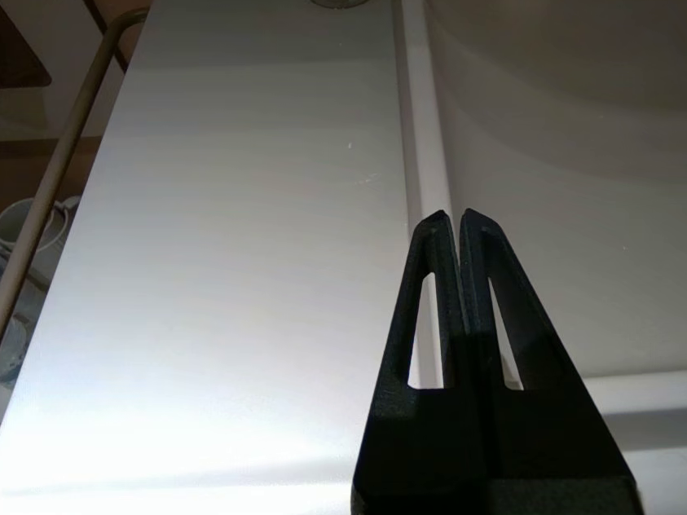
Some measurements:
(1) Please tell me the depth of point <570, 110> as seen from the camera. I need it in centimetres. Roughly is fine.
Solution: It's 44 centimetres away.
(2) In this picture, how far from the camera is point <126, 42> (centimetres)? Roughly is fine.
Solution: Approximately 53 centimetres.
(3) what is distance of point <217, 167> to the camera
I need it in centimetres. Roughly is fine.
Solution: Estimated at 38 centimetres.
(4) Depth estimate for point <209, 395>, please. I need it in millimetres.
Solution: Roughly 285 millimetres.
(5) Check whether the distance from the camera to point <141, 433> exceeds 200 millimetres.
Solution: Yep.
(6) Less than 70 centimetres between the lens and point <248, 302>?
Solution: Yep.
